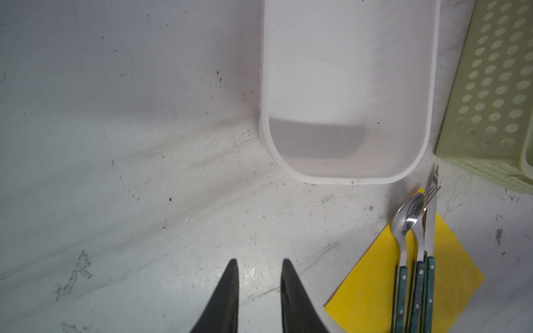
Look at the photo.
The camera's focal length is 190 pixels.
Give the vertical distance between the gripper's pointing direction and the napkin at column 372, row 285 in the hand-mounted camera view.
down by 0.161 metres
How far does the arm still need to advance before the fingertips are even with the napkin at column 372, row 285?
0.093 metres
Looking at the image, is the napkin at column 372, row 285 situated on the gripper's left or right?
right
